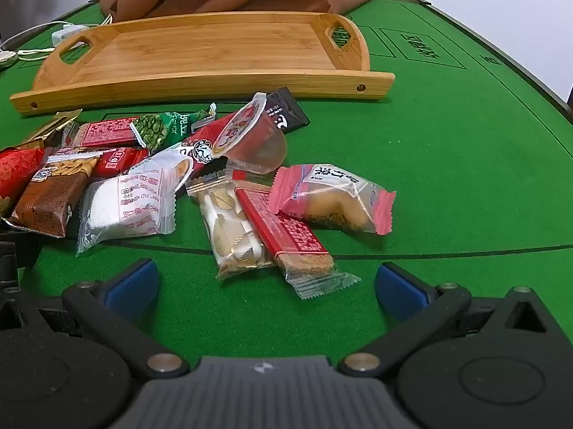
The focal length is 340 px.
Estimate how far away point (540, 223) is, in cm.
18.1
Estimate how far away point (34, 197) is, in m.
0.171
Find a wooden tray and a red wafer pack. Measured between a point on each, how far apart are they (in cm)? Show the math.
Wooden tray: at (227, 55), depth: about 36.0 cm
Red wafer pack: at (308, 264), depth: about 14.8 cm
Gap in the image plane: about 18.9 cm
Depth gap = 36.0 - 14.8 = 21.2 cm
Straight-line distance = sqrt(gap in the image plane^2 + depth gap^2) = sqrt(18.9^2 + 21.2^2) = 28.4 cm
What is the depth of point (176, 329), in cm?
13.6
